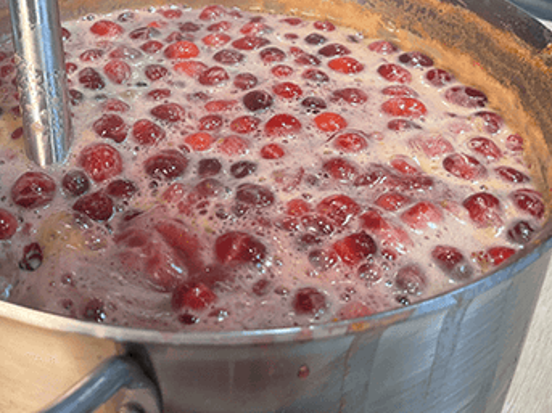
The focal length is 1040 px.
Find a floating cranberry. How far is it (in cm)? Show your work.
Position in the image: (465, 97)
Opposite edges: (444, 94), (486, 100)
Apparent size = √((486 - 444)² + (100 - 94)²) = 42 px
Actual size ≈ 1.9 cm
Depth = focal length · actual size / apparent size = 1040 · 1.9 / 42 = 47.0 cm
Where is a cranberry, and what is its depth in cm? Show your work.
Position in the image: (238, 248)
Opposite edges: (214, 246), (266, 251)
Apparent size = √((266 - 214)² + (251 - 246)²) = 52 px
Actual size ≈ 1.8 cm
Depth = focal length · actual size / apparent size = 1040 · 1.8 / 52 = 36.0 cm
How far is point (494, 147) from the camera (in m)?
0.43
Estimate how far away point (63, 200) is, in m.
0.40
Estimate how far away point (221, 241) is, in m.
0.38
